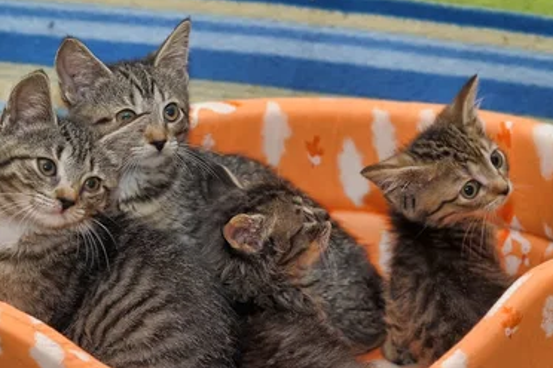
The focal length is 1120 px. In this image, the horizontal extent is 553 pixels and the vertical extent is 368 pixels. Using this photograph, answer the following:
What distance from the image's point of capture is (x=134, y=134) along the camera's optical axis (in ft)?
9.68

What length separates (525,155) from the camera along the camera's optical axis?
3.42m

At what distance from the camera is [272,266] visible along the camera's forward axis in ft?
9.57

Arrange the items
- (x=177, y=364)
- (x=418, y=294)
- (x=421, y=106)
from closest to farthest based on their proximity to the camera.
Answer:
(x=177, y=364) < (x=418, y=294) < (x=421, y=106)

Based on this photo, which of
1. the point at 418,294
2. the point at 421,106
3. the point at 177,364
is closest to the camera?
the point at 177,364

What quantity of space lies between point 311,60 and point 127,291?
1488 millimetres

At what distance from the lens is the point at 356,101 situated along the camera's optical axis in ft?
11.9

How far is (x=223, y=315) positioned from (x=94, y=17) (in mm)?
1575

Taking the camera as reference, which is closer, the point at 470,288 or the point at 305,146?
the point at 470,288

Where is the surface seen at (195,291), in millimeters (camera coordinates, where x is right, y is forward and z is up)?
(-191, 2639, -254)

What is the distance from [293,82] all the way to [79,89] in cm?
97

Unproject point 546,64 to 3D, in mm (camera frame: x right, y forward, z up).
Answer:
(916, 3839, 406)

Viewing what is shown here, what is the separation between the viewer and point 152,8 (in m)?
3.87

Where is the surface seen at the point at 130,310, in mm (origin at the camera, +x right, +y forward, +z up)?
(-345, 2631, -299)

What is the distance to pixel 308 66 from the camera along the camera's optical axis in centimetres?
390

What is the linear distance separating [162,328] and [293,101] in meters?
1.24

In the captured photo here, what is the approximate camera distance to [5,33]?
151 inches

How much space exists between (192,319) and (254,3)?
62.6 inches

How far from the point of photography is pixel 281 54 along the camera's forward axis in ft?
12.7

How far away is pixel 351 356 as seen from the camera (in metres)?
2.68

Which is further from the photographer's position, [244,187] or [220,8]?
[220,8]

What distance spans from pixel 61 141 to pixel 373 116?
120cm

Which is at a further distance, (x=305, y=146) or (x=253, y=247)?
(x=305, y=146)
